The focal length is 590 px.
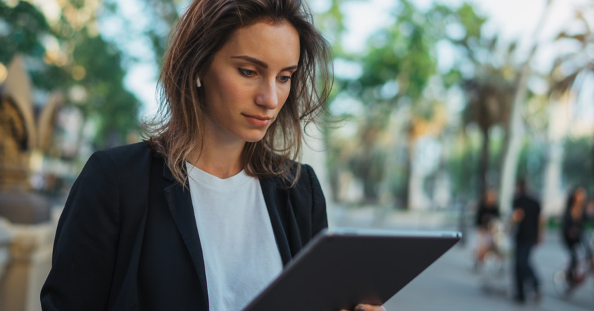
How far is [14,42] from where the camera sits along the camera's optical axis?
1338 centimetres

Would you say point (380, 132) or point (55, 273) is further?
point (380, 132)

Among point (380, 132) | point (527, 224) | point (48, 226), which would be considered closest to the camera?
point (48, 226)

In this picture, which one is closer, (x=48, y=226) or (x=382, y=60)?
(x=48, y=226)

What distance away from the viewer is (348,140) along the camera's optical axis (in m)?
51.9

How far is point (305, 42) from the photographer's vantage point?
189 centimetres

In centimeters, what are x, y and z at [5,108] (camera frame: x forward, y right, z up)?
(383, -188, 31)

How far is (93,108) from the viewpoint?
2841cm

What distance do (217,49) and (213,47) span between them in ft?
0.05

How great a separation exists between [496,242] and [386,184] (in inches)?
1072

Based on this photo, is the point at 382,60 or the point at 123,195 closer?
the point at 123,195

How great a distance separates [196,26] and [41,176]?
25.3 m

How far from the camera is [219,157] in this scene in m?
1.81

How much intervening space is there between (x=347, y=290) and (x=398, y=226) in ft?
102

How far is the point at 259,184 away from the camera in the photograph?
185cm

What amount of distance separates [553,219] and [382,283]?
38.7 m

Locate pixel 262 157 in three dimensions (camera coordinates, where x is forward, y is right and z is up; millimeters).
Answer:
(1891, -109, -6)

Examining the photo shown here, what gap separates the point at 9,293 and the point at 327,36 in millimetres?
2557

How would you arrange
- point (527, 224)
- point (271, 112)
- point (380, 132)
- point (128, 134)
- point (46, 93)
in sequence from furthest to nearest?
point (380, 132)
point (128, 134)
point (46, 93)
point (527, 224)
point (271, 112)

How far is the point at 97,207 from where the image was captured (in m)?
1.50

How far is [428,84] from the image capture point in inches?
860

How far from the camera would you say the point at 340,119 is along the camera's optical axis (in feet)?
7.11

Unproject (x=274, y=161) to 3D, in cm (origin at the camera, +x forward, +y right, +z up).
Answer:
(194, -7, -2)
